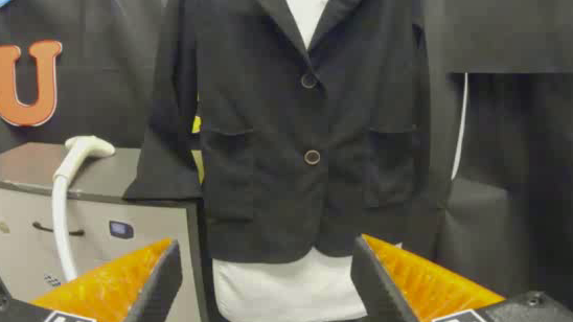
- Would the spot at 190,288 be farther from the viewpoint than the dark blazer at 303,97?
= Yes
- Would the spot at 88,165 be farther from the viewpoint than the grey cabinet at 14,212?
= Yes
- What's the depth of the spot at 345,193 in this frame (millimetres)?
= 537
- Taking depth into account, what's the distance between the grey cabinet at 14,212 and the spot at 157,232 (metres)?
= 0.301
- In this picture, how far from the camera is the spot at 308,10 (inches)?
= 19.4
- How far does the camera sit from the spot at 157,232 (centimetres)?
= 54.1
